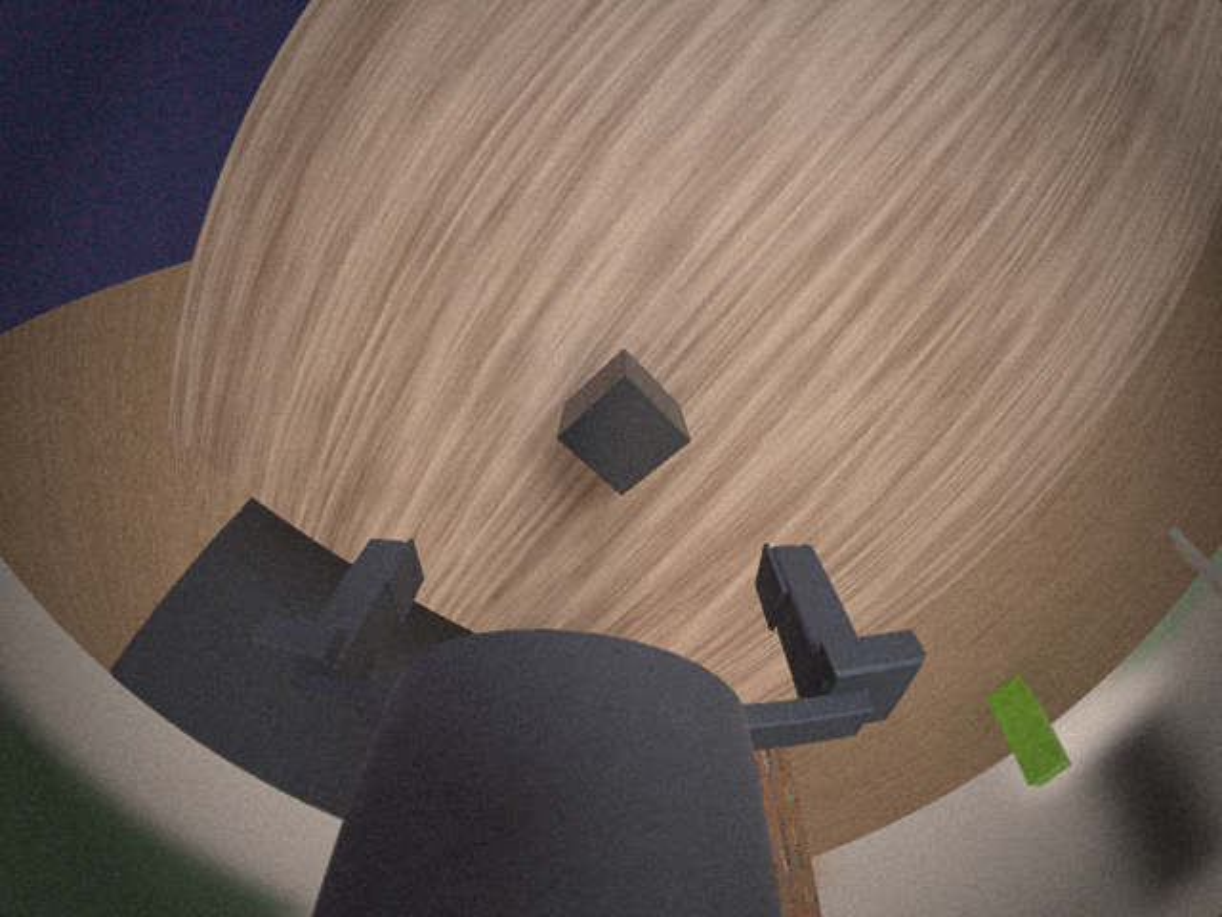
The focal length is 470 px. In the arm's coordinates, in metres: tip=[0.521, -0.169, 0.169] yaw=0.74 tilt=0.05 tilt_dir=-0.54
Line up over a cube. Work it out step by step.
Cube: at (623, 423)
Going straight down, the gripper lands at: (595, 430)
Offset right in the picture ≈ 0.013 m
Offset up in the picture ≈ 0.003 m
Picture right, in the arm's axes = (cos(yaw), sin(yaw)) = (cos(0.74), sin(0.74)) = (0.738, 0.674)
Picture up, in the arm's axes = (-sin(yaw), cos(yaw)) = (-0.674, 0.738)
Move = offset right · picture right + offset up · picture up = 0.013 · (0.738, 0.674) + 0.003 · (-0.674, 0.738) = (0.008, 0.011) m
New position = tip + move = (0.521, -0.169) + (0.008, 0.011) = (0.529, -0.158) m
Distance to move = √(0.008² + 0.011²) = 0.014 m
Lined up before the move (within 0.02 m)? 0.014 < 0.02, so yes
